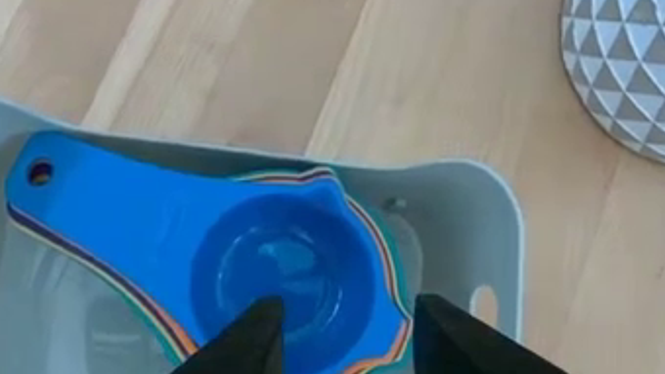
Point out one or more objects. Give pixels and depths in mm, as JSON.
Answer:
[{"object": "blue cup", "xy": [282, 259], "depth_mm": 215}]

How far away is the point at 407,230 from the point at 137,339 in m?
0.124

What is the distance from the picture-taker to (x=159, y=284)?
197mm

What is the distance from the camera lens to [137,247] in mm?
199

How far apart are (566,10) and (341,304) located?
0.190 meters

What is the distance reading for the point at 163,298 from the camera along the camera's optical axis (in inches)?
7.76

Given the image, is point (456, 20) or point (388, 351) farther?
point (456, 20)

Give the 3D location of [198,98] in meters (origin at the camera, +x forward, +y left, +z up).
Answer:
(0.279, 0.060, 0.039)

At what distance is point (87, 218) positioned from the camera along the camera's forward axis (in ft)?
0.658

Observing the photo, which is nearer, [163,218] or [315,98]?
[163,218]

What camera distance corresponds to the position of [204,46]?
11.17 inches

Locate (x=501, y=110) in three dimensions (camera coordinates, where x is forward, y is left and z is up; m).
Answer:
(0.305, -0.079, 0.036)

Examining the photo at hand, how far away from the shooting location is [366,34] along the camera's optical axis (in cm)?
29.9

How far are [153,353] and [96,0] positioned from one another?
0.515 ft

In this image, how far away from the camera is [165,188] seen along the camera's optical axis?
203mm

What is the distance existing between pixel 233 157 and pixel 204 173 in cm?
1.3

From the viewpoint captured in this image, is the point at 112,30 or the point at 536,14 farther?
the point at 536,14

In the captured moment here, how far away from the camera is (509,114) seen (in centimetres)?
30.5
